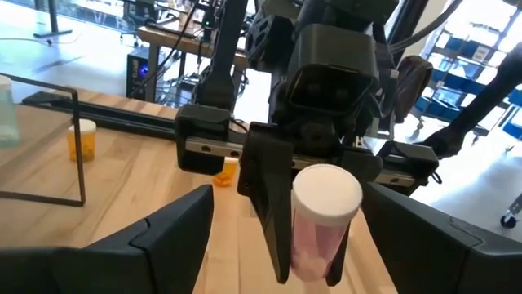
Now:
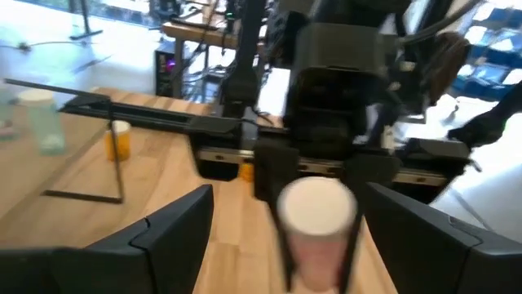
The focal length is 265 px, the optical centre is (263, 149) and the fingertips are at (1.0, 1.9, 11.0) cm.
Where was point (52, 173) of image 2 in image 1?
[3, 168]
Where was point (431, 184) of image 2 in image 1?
[402, 185]
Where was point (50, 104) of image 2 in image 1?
[6, 90]
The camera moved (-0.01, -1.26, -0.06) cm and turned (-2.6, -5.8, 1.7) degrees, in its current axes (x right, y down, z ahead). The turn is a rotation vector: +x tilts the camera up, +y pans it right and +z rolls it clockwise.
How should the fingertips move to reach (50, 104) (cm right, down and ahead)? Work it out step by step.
Match in image 1: (6, 90)
Lens distortion: small
Corrected for the turn = (6, 90) rotated by (2.6, 5.8, -1.7) degrees = (50, 90)
Parallax in y = 90 - 104 = -14 px
Pixels from centre = 90 - 149 = -59 px
Depth = (focal length * move down - pixels from centre * move ahead) / parallax = (265 * (-1.26) - (-59) * (-0.06)) / (-14) = (-333.9 - 3.54) / (-14) = -337.44 / (-14) = 24.1 cm
Right of the camera ≈ -19.7 cm
Down from the camera ≈ -4.1 cm
Offset = (right, down, depth) - fingertips = (-19.7, -4.1, 24.1) - (1.0, 1.9, 11.0) = (-20.7, -6.0, 13.1) cm
Between the fingers? no
